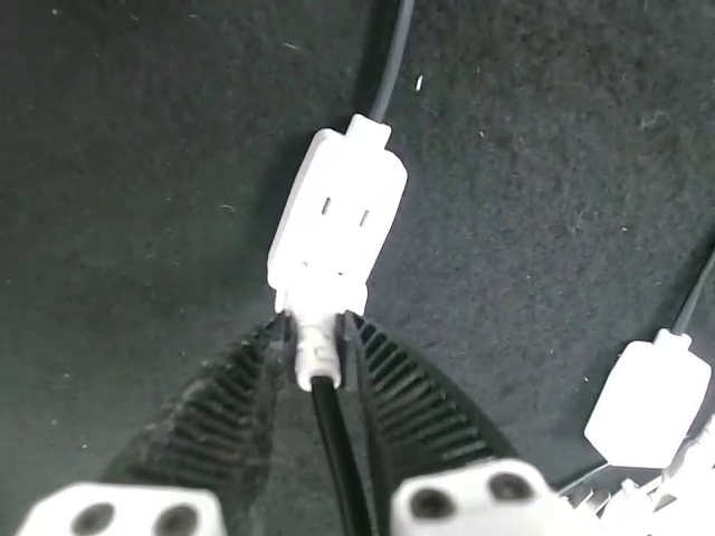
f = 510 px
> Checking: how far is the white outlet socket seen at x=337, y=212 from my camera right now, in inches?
5.7 inches
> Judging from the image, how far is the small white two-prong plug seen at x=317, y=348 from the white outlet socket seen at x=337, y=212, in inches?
1.6 inches
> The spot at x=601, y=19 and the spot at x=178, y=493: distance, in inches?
6.3 inches
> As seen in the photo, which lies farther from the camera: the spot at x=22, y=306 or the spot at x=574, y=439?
the spot at x=574, y=439
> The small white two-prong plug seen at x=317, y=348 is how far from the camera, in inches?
4.9 inches
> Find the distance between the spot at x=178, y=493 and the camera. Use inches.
3.0 inches
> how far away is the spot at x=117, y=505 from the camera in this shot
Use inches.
2.9 inches
